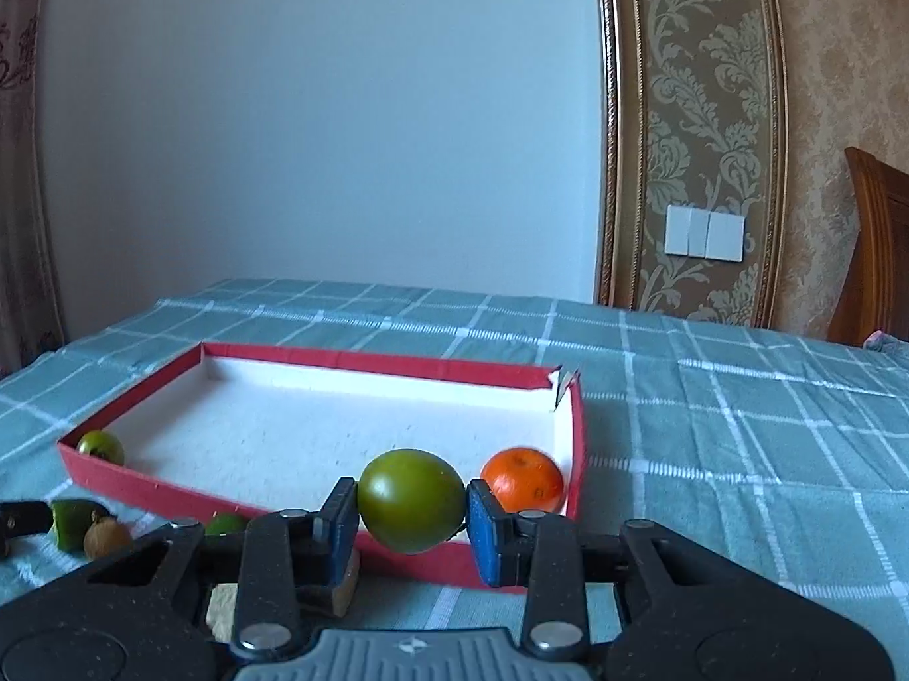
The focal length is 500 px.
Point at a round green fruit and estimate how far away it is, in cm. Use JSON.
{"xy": [411, 499], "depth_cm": 12.4}
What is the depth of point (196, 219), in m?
0.924
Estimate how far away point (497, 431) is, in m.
0.344
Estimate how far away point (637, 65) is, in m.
0.667
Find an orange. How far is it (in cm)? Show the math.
Position in the image: (522, 478)
Endpoints: (480, 479), (563, 479)
Size in the image = 563 − 480 = 83 px
True size ≈ 4.4 cm
Distance from the camera = focal length × true size ÷ size in the image = 500 × 4.4 ÷ 83 = 26.5 cm
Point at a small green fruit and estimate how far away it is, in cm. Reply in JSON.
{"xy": [102, 447], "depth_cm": 27.3}
